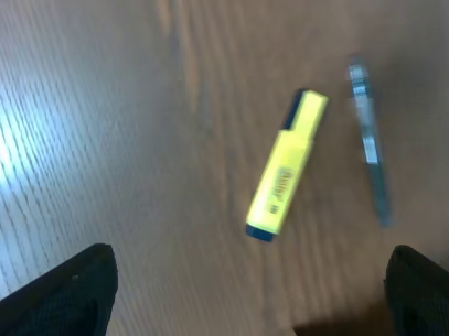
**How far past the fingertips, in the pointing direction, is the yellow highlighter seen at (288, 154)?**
Roughly 16.6cm.

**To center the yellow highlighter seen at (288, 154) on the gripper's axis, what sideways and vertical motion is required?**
Shift 3.0cm right and 5.7cm down.

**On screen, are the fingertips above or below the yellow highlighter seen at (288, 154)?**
The fingertips appear below the yellow highlighter seen at (288, 154) in the photo.

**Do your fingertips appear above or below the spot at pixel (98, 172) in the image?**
The fingertips appear below the spot at pixel (98, 172) in the image.

